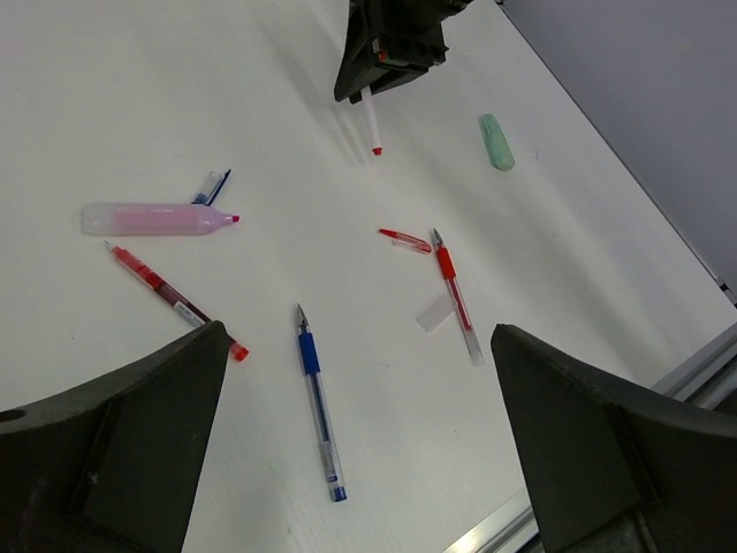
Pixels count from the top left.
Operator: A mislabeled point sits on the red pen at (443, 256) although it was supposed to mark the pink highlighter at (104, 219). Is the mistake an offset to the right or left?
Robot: right
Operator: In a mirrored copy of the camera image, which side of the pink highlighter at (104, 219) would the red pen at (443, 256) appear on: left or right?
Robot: left
